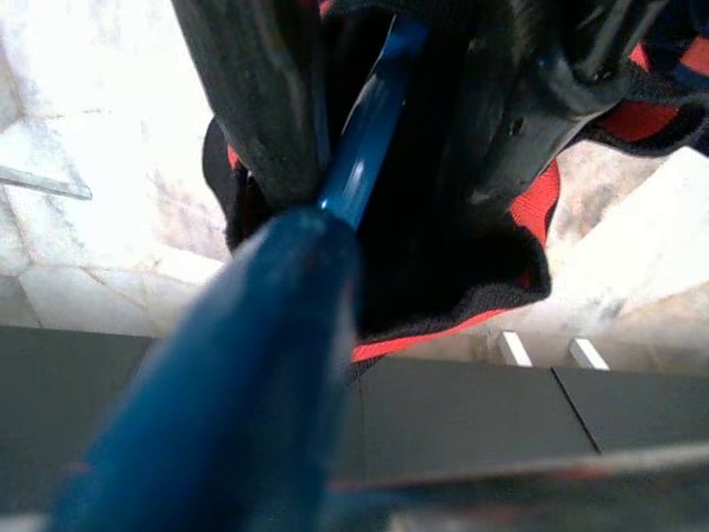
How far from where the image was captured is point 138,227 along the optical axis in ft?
2.968

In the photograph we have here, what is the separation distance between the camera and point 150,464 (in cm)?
6.0

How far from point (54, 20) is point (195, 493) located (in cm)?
90.7

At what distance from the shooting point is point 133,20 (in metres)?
0.718

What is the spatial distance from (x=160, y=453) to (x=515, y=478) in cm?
5.1

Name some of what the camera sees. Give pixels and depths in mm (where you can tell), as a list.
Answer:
- floor (99, 166): 841 mm
- black garment (464, 256)
- blue hanger (361, 157)

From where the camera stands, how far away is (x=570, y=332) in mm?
1094

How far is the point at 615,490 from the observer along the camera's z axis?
59 millimetres

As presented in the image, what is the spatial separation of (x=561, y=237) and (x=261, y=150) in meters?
1.002

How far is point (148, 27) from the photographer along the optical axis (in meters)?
0.724

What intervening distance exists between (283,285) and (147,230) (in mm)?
933

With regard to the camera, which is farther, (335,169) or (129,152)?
(129,152)

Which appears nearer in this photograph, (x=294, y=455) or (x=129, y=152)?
(x=294, y=455)

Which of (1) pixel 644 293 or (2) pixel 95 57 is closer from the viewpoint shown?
(2) pixel 95 57

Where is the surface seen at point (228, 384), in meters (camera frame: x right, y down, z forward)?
(-0.017, 0.016, 0.061)

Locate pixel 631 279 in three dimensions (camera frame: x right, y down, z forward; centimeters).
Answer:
(64.8, 3.1, 102.6)

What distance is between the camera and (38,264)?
3.067ft

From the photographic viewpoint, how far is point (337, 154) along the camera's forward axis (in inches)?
3.29
